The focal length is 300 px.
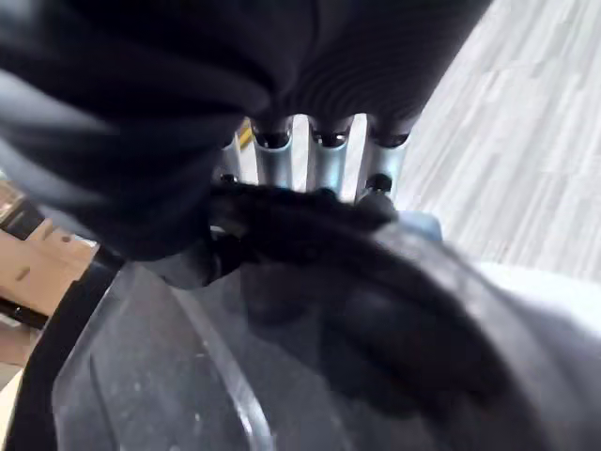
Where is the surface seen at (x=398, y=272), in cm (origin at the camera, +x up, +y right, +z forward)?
(-1.0, 3.7, 9.9)

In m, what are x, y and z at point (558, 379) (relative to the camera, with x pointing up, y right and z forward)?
(-0.037, 0.072, 0.078)

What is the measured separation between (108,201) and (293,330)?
0.258ft

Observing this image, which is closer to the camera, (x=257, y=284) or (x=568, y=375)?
(x=568, y=375)

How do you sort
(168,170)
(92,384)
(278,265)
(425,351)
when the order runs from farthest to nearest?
(92,384) > (278,265) > (425,351) > (168,170)

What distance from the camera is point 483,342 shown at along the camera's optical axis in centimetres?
8.3

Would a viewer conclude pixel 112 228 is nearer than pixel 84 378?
Yes

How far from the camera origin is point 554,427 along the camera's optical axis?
0.070 meters

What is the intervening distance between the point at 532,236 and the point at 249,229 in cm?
68.4

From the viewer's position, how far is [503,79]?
2.868 feet

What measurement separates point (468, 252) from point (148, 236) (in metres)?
0.717

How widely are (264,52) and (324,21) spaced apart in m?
0.018

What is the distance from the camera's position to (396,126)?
10.8 cm

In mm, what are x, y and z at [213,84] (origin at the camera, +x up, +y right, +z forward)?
(30, -14, 56)

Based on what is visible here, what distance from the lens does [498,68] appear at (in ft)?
2.997

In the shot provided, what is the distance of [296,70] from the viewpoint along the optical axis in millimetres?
69

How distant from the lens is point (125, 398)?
0.476ft

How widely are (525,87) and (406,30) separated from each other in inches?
40.99

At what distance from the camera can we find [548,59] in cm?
81.6

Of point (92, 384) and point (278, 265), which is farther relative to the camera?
point (92, 384)

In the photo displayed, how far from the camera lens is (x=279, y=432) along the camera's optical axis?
11.1cm

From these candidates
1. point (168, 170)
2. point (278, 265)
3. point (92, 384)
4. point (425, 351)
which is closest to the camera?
point (168, 170)
